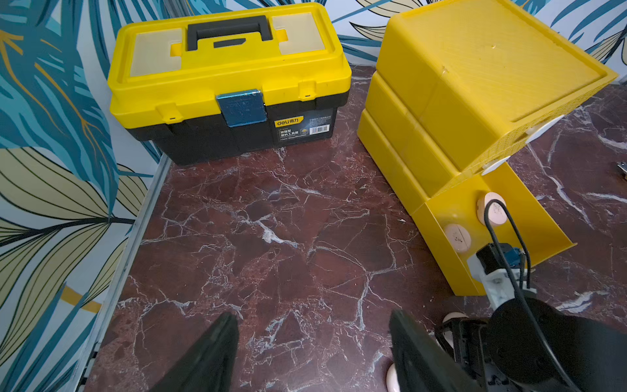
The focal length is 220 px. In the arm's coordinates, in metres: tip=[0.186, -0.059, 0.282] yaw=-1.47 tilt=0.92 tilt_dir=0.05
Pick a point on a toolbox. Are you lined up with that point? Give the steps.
Toolbox: at (230, 74)
Going straight down, the gripper lands at: (302, 309)
Offset right in the image ~ -0.107 m
Offset up in the image ~ 0.279 m
Image right, in the arm's axes = (cos(yaw), sin(yaw)) = (cos(-1.47), sin(-1.47)) = (0.101, -0.995)
Image up, in the arm's axes = (-sin(yaw), cos(yaw)) = (0.995, 0.101)
Move = offset right * image right + offset up * image up = -0.107 * (0.101, -0.995) + 0.279 * (0.995, 0.101) = (0.267, 0.135) m
Goal = tip + move = (0.186, -0.059) + (0.267, 0.135) = (0.453, 0.076) m
Distance to move = sqrt(0.267**2 + 0.135**2) = 0.299 m
Lined up (within 0.02 m)? 0.299 >= 0.02, so no
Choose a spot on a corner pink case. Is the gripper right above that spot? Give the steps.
Corner pink case: at (458, 237)
Going straight down, the gripper lands at: (302, 309)
Offset right in the image ~ 0.264 m
Offset up in the image ~ 0.101 m
Image right, in the arm's axes = (cos(yaw), sin(yaw)) = (cos(-1.47), sin(-1.47)) = (0.101, -0.995)
Image up, in the arm's axes = (-sin(yaw), cos(yaw)) = (0.995, 0.101)
Move = offset right * image right + offset up * image up = 0.264 * (0.101, -0.995) + 0.101 * (0.995, 0.101) = (0.127, -0.252) m
Goal = tip + move = (0.186, -0.059) + (0.127, -0.252) = (0.313, -0.311) m
Distance to move = sqrt(0.127**2 + (-0.252)**2) = 0.282 m
Lined up (within 0.02 m)? 0.282 >= 0.02, so no
